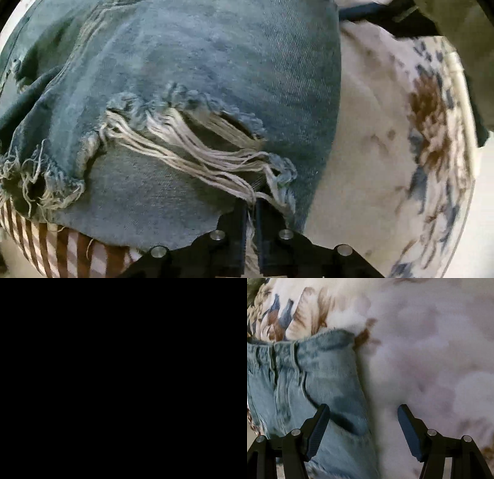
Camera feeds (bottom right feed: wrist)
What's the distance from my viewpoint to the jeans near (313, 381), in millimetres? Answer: 133
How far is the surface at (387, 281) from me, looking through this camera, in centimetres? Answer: 9.1
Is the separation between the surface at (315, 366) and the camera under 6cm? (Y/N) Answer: N
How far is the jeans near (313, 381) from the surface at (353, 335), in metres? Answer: 0.066
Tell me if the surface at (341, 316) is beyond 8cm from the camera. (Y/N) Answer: Y
